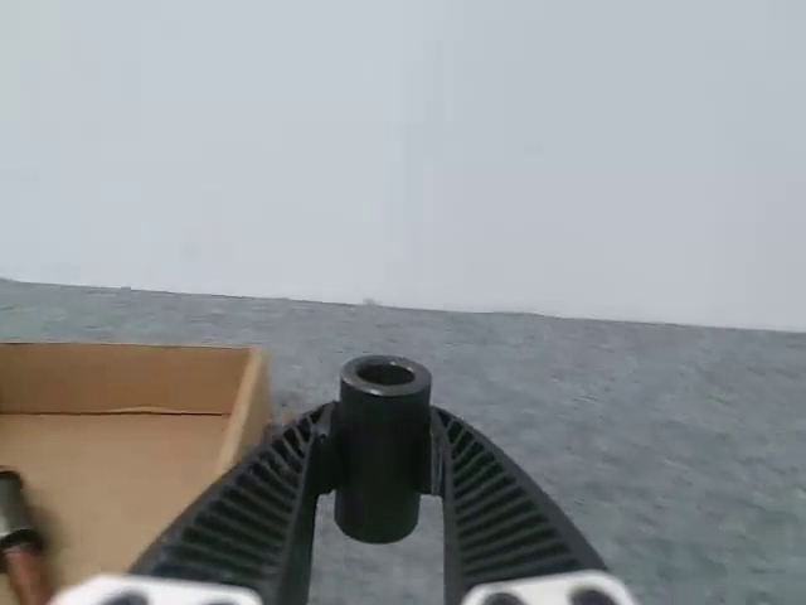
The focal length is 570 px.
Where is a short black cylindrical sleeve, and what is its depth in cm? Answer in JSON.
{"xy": [382, 485], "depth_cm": 11.3}
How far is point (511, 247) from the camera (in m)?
0.43
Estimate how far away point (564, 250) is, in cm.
43.4
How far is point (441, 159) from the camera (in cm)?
41.0
